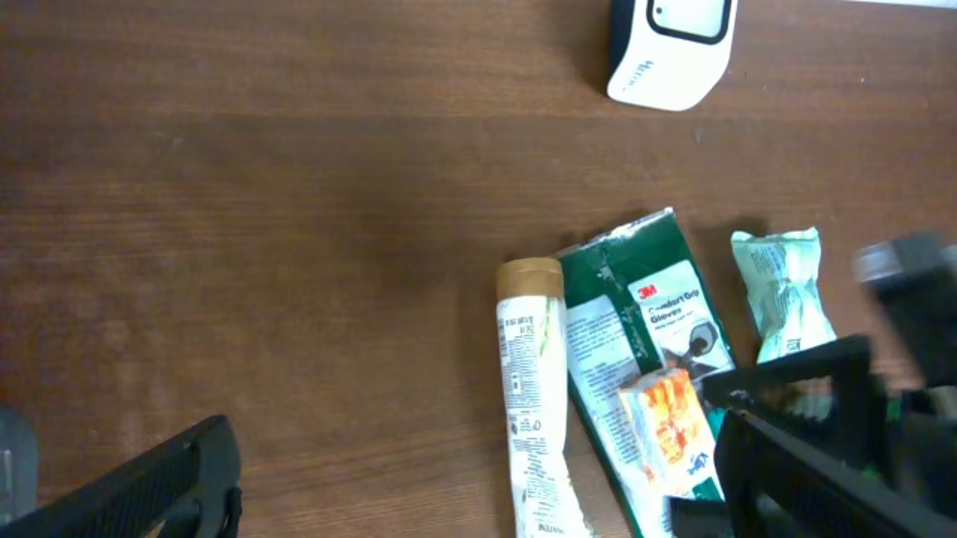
- What is the depth gap between the gripper fingertips and the white packet seen at (x=779, y=259), along the approach direction only, in centimetres?
= 27.7
- The white packet seen at (x=779, y=259) sits on which side of the fingers, left or right?
= right
